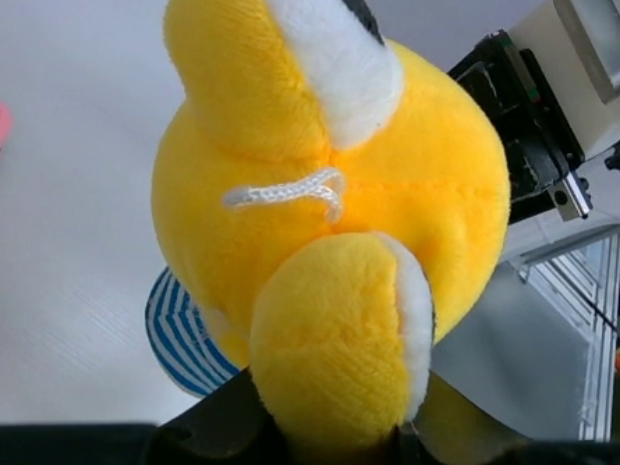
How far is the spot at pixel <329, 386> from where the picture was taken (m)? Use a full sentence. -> The z-distance from the camera to the spot at pixel <329, 386> is 0.071 m.
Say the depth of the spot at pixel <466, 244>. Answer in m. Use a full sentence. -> The depth of the spot at pixel <466, 244> is 0.099 m.
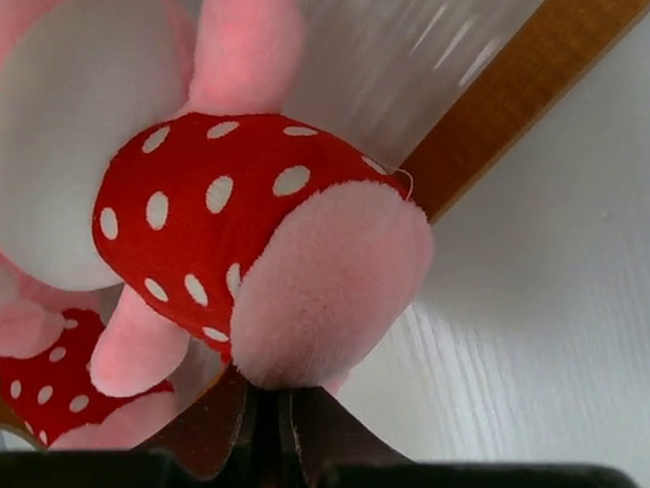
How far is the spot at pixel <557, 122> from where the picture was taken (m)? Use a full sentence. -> The z-distance from the camera to the spot at pixel <557, 122> is 0.164 m.
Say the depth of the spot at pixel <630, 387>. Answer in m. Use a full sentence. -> The depth of the spot at pixel <630, 387> is 0.162 m.
